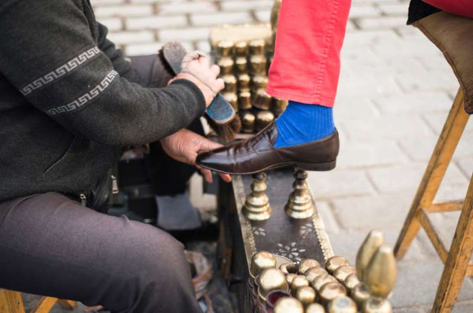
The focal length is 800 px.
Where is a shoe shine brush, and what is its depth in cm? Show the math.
Location: (217, 107)
Edge pixels: (165, 45), (235, 133)
Size in the image = sqrt((235 - 165)^2 + (133 - 45)^2) = 112 px
Real size ≈ 24.6 cm
Distance = focal length * real size / size in the image = 800 * 24.6 / 112 = 175.7 cm
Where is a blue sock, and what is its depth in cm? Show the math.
Location: (303, 124)
Edge pixels: (278, 132), (333, 115)
Size in the image = sqrt((333 - 278)^2 + (132 - 115)^2) = 58 px
Real size ≈ 11.5 cm
Distance = focal length * real size / size in the image = 800 * 11.5 / 58 = 158.6 cm
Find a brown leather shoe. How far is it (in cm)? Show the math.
Location: (270, 155)
Edge pixels: (197, 158), (337, 151)
Size in the image = sqrt((337 - 197)^2 + (158 - 151)^2) = 140 px
Real size ≈ 28.9 cm
Distance = focal length * real size / size in the image = 800 * 28.9 / 140 = 165.1 cm
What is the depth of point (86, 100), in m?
1.358
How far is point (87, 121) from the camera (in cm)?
137.8
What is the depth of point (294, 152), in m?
1.625
